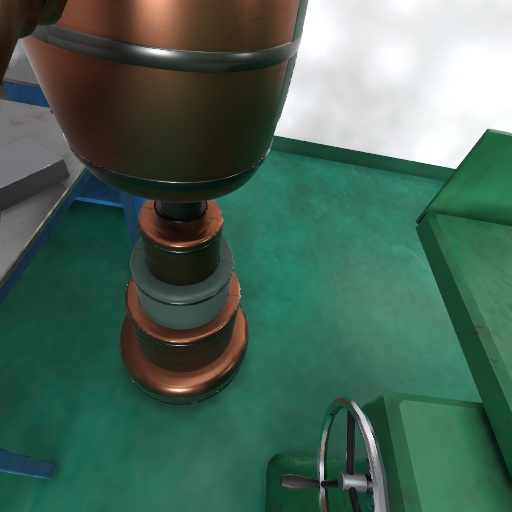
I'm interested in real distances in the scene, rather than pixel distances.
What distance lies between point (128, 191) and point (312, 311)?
1.275 meters

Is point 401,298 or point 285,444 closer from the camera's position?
point 285,444

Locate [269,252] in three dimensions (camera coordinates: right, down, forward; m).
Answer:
(0.080, -0.021, 1.801)

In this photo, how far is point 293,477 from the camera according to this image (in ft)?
1.769

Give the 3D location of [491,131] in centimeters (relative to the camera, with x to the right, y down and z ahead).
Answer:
(42.7, -22.6, 54.8)

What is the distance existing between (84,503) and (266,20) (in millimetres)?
1377

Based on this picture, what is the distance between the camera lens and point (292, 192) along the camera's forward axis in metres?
2.201

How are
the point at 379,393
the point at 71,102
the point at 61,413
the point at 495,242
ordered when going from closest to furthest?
the point at 71,102
the point at 495,242
the point at 61,413
the point at 379,393

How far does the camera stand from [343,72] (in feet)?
6.716

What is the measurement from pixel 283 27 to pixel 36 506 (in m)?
1.433

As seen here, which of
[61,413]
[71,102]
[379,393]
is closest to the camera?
[71,102]

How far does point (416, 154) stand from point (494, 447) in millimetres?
2492

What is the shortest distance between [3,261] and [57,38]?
1.841 feet

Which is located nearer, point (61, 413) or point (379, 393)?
point (61, 413)

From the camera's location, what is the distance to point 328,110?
2245mm

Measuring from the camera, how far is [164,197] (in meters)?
0.484

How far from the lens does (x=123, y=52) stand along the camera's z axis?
30.8cm

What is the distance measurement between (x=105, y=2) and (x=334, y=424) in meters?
1.431

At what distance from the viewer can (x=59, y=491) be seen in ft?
3.270

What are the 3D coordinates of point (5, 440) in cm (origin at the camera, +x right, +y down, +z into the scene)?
(-87.7, 64.6, 105.8)

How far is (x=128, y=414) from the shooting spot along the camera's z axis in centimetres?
116.5

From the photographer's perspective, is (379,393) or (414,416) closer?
(414,416)

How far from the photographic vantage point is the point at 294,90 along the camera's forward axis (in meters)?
2.155
